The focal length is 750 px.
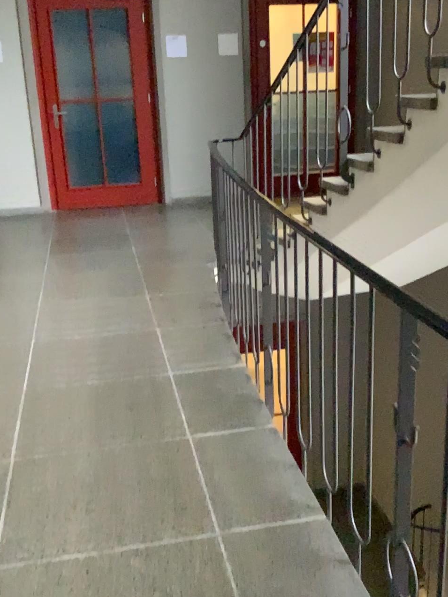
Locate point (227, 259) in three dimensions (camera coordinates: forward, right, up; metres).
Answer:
(3.52, 0.02, 0.19)

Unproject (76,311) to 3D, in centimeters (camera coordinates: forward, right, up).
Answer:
(467, -91, -8)

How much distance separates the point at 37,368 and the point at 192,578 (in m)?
1.89

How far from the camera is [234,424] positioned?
315 centimetres

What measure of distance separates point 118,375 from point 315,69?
2.03 metres

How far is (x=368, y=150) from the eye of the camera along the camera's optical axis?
12.0 feet

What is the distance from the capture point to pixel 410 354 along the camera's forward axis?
5.74 ft

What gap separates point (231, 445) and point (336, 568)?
0.85 metres

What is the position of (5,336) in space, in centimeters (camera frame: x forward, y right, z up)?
(428, -123, -22)

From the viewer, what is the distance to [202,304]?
472 centimetres

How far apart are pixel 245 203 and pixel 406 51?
3.05ft

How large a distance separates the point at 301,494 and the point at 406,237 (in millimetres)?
1885

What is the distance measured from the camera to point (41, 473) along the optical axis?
2793 millimetres

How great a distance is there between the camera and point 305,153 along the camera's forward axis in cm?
437

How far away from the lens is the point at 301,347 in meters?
2.67

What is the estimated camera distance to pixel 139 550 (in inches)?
91.9

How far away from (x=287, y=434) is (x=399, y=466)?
48.5 inches

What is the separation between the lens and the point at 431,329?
5.63ft
